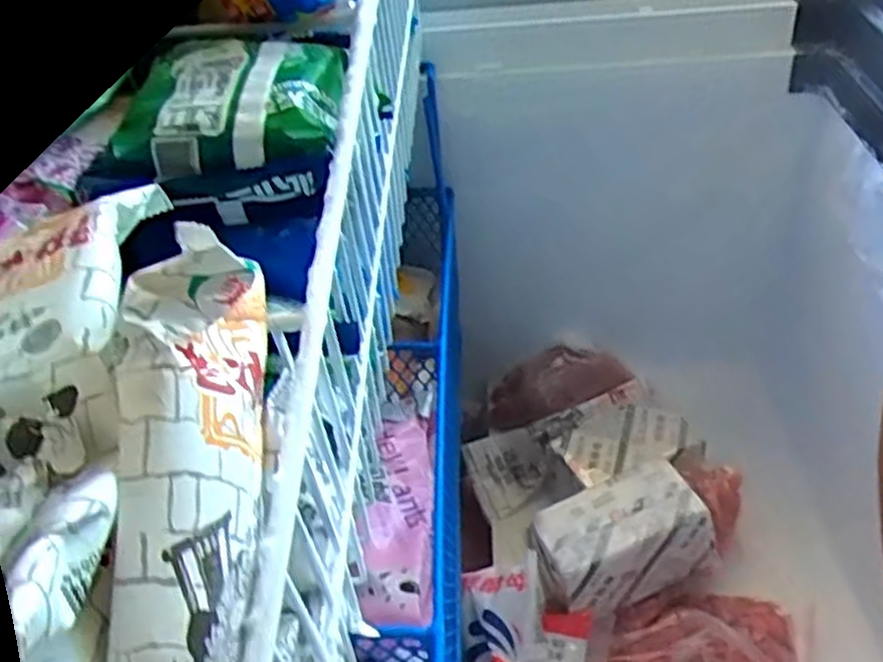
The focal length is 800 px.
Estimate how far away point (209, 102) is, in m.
0.34
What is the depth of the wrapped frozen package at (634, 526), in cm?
60.0
